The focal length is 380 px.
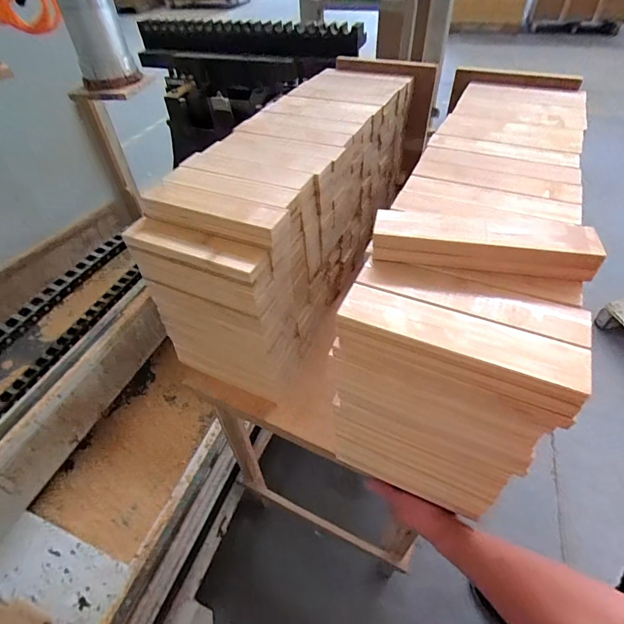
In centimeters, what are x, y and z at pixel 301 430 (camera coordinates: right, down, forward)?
(-1.5, 17.0, 55.6)

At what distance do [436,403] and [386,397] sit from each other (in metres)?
0.049

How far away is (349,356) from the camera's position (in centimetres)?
35.0

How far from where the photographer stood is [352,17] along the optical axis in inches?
71.71

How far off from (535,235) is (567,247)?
27 mm

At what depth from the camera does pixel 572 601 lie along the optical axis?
0.323 metres

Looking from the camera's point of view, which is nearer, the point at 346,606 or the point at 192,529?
the point at 192,529

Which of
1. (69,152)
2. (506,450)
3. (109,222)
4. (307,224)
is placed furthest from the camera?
(109,222)

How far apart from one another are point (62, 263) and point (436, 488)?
5.739 feet

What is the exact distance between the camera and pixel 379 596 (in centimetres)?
95.6

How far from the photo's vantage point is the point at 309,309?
588mm

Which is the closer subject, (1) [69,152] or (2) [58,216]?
(1) [69,152]

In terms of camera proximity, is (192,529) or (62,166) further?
(62,166)

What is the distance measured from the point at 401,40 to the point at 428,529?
8.757 feet

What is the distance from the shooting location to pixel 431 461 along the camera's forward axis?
16.45 inches

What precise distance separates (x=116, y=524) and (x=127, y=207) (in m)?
1.273

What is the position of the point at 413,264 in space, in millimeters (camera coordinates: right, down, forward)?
(93, -43, 352)

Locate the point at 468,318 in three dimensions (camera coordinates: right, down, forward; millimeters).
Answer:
(125, 5, 309)

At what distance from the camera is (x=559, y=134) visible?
0.521 m

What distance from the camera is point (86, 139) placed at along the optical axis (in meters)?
1.302

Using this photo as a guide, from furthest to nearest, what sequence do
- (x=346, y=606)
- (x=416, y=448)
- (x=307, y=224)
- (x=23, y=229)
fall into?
(x=23, y=229) → (x=346, y=606) → (x=307, y=224) → (x=416, y=448)

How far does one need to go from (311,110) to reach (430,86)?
28.0 cm

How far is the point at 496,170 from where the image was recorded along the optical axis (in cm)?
46.9
